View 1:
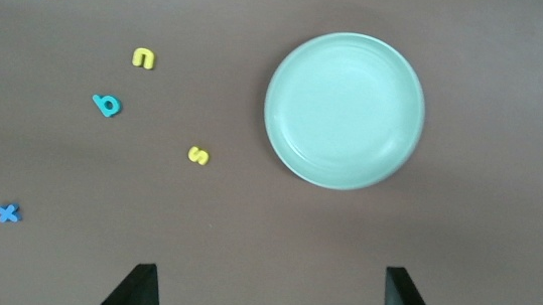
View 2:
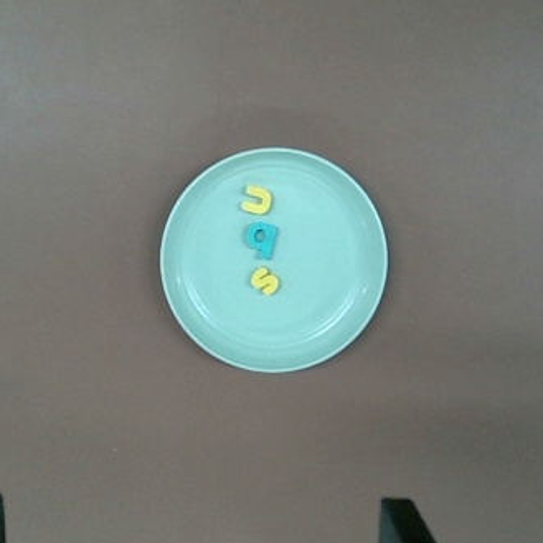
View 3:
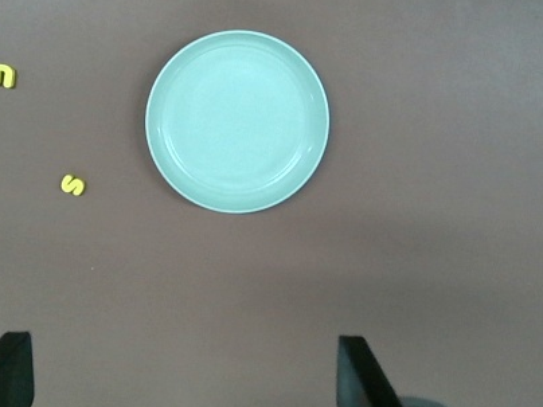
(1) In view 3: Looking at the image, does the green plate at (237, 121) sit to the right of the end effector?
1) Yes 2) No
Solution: 1
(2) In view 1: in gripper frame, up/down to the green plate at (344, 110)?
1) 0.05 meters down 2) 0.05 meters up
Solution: 2
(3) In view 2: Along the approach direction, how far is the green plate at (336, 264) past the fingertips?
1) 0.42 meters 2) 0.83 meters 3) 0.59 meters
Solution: 1
